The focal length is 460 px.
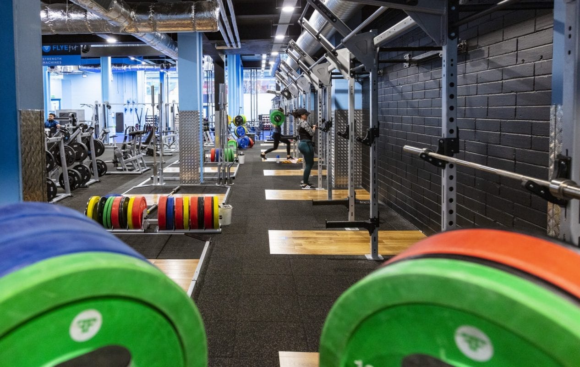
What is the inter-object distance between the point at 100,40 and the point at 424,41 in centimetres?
903

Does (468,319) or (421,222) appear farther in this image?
(421,222)

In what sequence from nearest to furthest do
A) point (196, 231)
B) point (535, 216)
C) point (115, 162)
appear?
point (535, 216)
point (196, 231)
point (115, 162)

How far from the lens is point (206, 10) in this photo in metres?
7.20

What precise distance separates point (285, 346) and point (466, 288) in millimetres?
2058

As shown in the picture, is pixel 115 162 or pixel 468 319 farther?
pixel 115 162

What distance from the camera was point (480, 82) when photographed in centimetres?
374

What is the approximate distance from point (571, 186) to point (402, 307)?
38.9 inches

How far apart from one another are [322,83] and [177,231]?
3.50m

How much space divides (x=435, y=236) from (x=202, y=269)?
3.25 metres

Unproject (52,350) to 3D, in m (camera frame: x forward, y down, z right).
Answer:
(0.81, 0.29, -0.41)

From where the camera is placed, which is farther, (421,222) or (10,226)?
(421,222)

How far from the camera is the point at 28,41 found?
2.91 m

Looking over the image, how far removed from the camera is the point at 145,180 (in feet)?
31.3

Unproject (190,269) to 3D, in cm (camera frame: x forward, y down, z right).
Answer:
(398, 74, -85)

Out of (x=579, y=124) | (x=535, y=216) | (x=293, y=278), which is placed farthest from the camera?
(x=293, y=278)

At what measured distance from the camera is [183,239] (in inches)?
196

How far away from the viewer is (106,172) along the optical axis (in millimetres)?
10547

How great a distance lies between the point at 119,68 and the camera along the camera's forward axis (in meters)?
24.4

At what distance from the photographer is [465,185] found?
158 inches

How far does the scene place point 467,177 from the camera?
156 inches

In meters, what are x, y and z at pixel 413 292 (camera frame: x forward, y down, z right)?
(0.83, 0.19, 0.22)

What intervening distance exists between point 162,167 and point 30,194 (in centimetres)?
549
